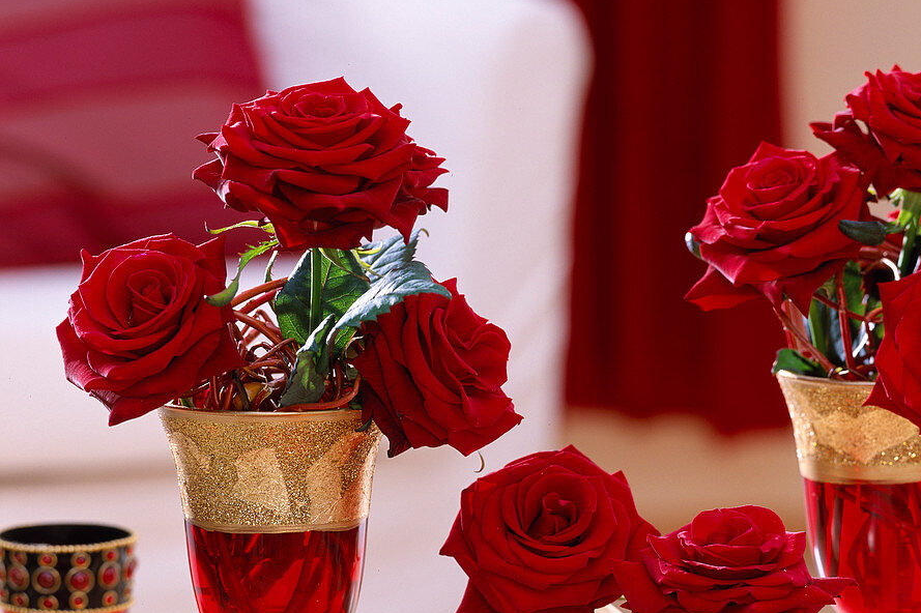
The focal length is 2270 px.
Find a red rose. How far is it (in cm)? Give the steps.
Location: (321, 165)
Edges: (198, 138), (444, 192)
Span in the image = sqrt((444 - 198)^2 + (192 - 138)^2) = 252 px
True span: about 10.1 cm
Depth = focal length * true span / span in the image = 2270 * 10.1 / 252 = 91.0 cm
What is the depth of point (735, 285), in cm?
100.2
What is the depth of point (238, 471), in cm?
95.2
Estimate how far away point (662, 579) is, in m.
0.94
